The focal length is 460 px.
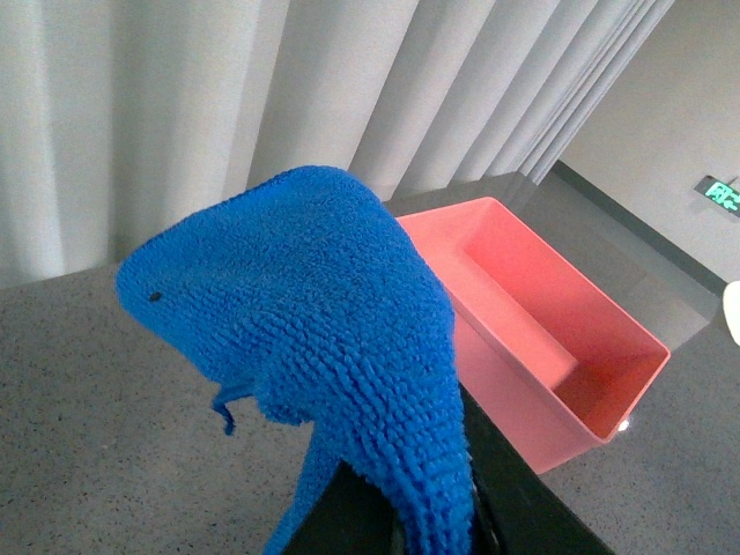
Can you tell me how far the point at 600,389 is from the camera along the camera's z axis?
649 mm

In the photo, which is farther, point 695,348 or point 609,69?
point 609,69

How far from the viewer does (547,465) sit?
478 mm

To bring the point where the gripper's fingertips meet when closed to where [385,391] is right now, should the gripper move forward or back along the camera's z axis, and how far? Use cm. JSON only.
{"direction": "back", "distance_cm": 3.0}

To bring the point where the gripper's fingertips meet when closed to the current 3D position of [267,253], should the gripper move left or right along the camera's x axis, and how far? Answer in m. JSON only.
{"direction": "left", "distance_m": 0.035}

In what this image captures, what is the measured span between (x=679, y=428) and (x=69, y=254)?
808mm

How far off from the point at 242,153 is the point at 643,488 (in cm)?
61.0

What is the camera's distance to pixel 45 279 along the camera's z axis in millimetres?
466

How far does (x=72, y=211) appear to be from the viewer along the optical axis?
425mm

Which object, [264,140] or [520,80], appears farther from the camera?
[520,80]

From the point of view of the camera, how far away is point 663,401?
2.263 ft

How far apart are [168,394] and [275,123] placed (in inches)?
13.00

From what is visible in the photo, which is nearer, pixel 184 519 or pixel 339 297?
pixel 339 297

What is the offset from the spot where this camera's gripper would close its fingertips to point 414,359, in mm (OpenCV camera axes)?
(-1, -9, -26)

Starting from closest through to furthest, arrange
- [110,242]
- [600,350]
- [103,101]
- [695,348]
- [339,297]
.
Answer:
[339,297] < [103,101] < [110,242] < [600,350] < [695,348]

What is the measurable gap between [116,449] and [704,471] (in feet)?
2.313

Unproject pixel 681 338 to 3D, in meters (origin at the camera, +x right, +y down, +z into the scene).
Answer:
(0.590, 0.100, 0.865)

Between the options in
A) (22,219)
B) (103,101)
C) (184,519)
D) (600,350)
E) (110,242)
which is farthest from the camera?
(600,350)

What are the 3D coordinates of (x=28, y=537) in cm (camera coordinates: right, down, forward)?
(-23.2, 17.1, 31.2)

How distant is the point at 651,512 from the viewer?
52.5 centimetres

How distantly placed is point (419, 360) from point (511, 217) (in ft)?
2.201

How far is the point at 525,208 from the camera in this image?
1062 millimetres

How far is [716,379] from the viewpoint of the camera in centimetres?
79.8

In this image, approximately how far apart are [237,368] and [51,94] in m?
0.349

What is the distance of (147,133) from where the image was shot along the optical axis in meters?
0.459

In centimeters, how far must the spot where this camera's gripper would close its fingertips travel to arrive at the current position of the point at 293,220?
5.7

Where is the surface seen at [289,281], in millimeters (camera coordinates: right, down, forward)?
(-18, -1, 105)
